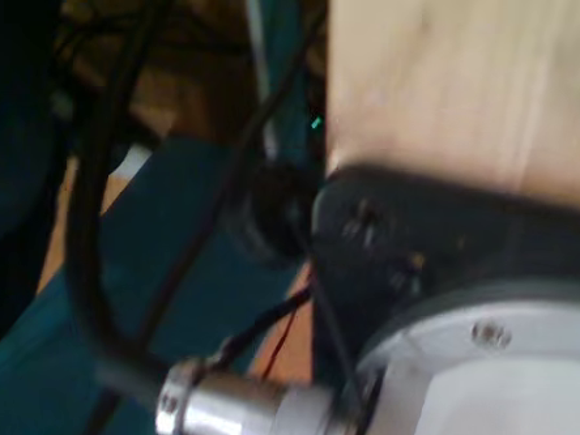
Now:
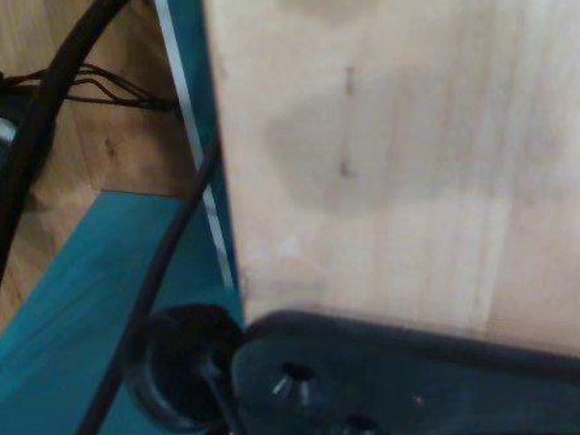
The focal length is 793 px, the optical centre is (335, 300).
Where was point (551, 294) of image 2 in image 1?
[579, 147]
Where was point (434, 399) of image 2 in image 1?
[475, 240]
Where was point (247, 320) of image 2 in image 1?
[330, 169]
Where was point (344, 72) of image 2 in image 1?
out of view
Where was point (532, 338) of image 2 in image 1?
[560, 190]
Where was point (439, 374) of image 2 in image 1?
[482, 216]
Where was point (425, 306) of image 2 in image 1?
[475, 157]
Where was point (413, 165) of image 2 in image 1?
[476, 25]
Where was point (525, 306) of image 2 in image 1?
[557, 158]
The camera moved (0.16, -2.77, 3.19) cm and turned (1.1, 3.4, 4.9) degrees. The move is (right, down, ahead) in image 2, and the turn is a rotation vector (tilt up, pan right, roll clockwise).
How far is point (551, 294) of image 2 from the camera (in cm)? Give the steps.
Same point in image 1: (579, 147)
Lens distortion: small
Corrected for the turn = (579, 147) rotated by (-1.1, -3.4, -4.9) degrees = (515, 147)
Parallax in y = 147 − 294 = -147 px
Pixels from centre = 147 − 300 = -153 px
Depth = (focal length × move down − pixels from centre × move ahead) / parallax = (793 × (-2.77) − (-153) × 3.19) / (-147) = (-2196.61 − (-488.07)) / (-147) = -1708.54 / (-147) = 11.6 cm
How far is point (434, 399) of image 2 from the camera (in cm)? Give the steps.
Same point in image 1: (475, 240)
Lens distortion: small
Corrected for the turn = (475, 240) rotated by (-1.1, -3.4, -4.9) degrees = (422, 246)
Parallax in y = 246 − 399 = -153 px
Pixels from centre = 246 − 300 = -54 px
Depth = (focal length × move down − pixels from centre × move ahead) / parallax = (793 × (-2.77) − (-54) × 3.19) / (-153) = (-2196.61 − (-172.26)) / (-153) = -2024.35 / (-153) = 13.2 cm
